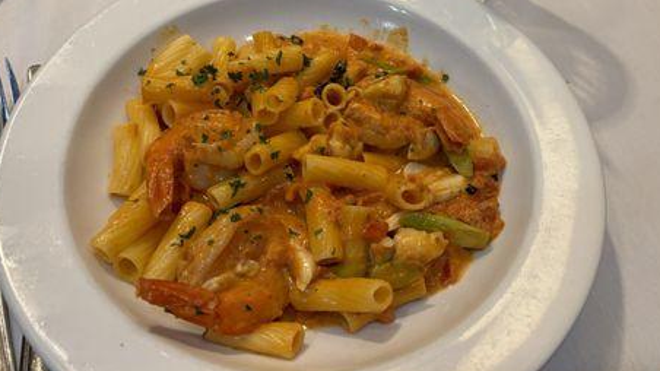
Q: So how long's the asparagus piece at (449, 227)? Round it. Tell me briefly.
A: Around 0.04 metres, longest side.
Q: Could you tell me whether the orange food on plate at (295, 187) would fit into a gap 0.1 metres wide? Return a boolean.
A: False
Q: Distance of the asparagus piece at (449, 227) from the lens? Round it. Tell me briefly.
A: About 0.43 metres from the camera.
